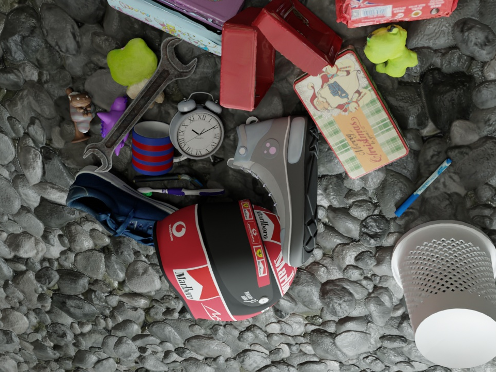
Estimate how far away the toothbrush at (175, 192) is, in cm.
95.0
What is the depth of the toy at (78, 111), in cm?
89.1
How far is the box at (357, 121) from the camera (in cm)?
78.6
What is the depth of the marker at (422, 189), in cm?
84.7
